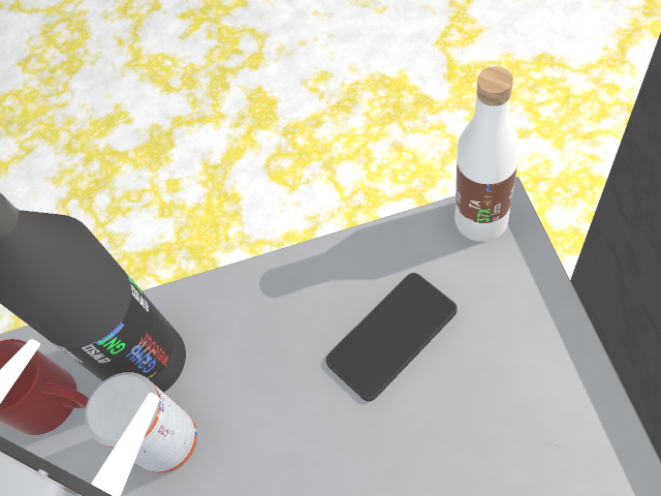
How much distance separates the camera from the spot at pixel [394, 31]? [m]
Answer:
2.135m
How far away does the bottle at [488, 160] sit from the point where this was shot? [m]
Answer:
0.662m
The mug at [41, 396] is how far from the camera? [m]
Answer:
0.703m
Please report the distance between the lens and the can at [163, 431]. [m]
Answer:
0.640m
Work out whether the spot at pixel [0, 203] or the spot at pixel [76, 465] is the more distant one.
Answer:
the spot at pixel [76, 465]
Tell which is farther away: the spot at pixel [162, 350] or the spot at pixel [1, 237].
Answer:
the spot at pixel [162, 350]
